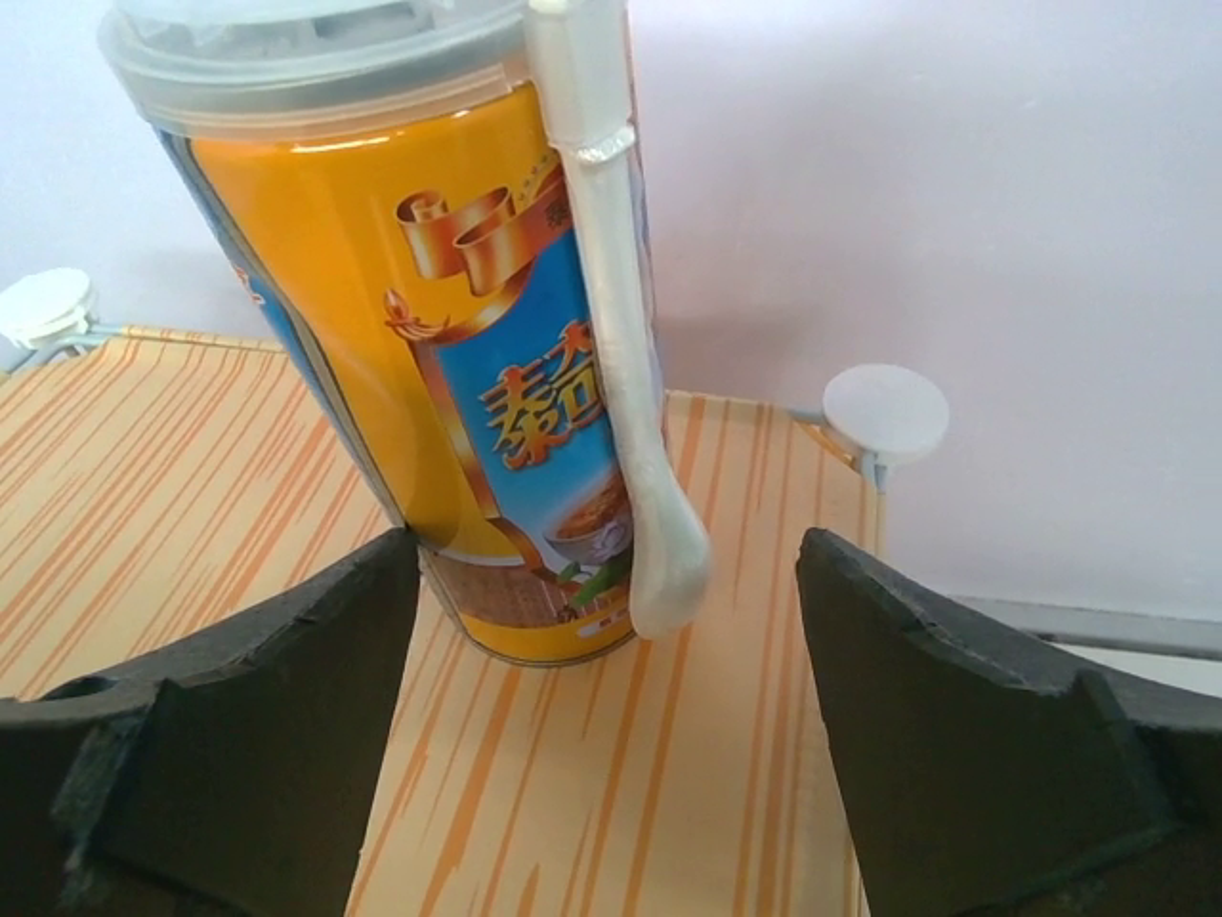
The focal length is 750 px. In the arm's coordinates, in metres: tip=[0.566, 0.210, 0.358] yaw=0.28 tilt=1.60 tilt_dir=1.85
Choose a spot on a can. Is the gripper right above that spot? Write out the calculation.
Can: pixel (401, 243)
Where the gripper would land: (607, 542)
Error right in the picture ≈ -0.018 m
Error up in the picture ≈ -0.006 m (measured in the arm's xy plane; from this camera angle, the point appears above the landing spot)
Picture right, in the arm's axes = (cos(yaw), sin(yaw)) = (cos(0.28), sin(0.28)) = (0.961, 0.276)
Picture up, in the arm's axes = (-sin(yaw), cos(yaw)) = (-0.276, 0.961)
Move = error right × picture right + error up × picture up = -0.018 × (0.961, 0.276) + (-0.006) × (-0.276, 0.961) = (-0.016, -0.011) m
New position = tip + move = (0.566, 0.210) + (-0.016, -0.011) = (0.550, 0.199) m
Length of the move = √((-0.016)² + (-0.011)²) = 0.019 m
Lined up (within 0.02 m)? 0.019 < 0.02, so yes
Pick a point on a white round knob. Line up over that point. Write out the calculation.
White round knob: pixel (884, 409)
Where the gripper would land: (607, 542)
Error right in the picture ≈ 0.078 m
Error up in the picture ≈ 0.067 m
Picture right, in the arm's axes = (cos(yaw), sin(yaw)) = (cos(0.28), sin(0.28)) = (0.961, 0.276)
Picture up, in the arm's axes = (-sin(yaw), cos(yaw)) = (-0.276, 0.961)
Move = error right × picture right + error up × picture up = 0.078 × (0.961, 0.276) + 0.067 × (-0.276, 0.961) = (0.056, 0.086) m
New position = tip + move = (0.566, 0.210) + (0.056, 0.086) = (0.622, 0.296) m
Length of the move = √(0.056² + 0.086²) = 0.103 m
Lined up before moving (within 0.02 m)? 0.103 ≥ 0.02, so no
